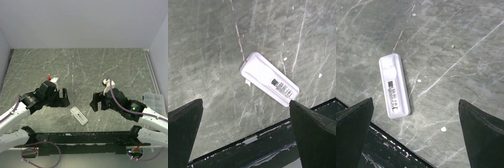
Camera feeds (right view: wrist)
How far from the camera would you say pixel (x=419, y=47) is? 31.5cm
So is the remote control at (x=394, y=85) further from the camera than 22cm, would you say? yep
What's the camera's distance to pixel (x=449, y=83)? 29.1cm
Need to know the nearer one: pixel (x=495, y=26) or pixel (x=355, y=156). pixel (x=355, y=156)
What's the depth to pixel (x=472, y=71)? 27.9cm
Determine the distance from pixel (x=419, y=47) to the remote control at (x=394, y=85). 9.5cm
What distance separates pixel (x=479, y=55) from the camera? 27.6cm
